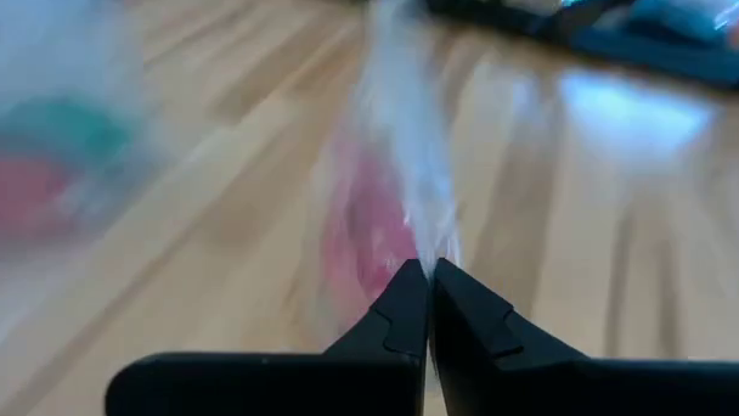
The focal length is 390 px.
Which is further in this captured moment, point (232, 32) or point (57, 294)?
point (232, 32)

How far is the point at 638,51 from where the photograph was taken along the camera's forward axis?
0.455 meters

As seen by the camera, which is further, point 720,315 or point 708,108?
point 708,108

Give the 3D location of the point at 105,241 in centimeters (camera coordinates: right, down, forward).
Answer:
(-17.1, 2.2, 25.8)

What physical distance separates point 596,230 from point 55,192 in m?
0.378

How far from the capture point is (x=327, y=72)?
404mm

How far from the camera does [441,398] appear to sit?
209 mm

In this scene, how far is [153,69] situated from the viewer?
1.262 ft

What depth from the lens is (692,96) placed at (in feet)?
1.381

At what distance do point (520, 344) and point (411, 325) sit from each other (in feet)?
0.059

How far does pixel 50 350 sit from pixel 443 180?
270 millimetres

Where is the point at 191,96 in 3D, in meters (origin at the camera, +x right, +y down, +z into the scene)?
(-0.162, -0.102, 0.362)

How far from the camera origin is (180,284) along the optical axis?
242mm

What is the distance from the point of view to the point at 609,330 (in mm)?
240

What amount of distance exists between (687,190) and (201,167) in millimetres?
403

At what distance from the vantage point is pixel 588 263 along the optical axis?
0.892 feet

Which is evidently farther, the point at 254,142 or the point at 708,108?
the point at 708,108

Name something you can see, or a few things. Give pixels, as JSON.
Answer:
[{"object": "clear wrapper", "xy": [421, 218]}]
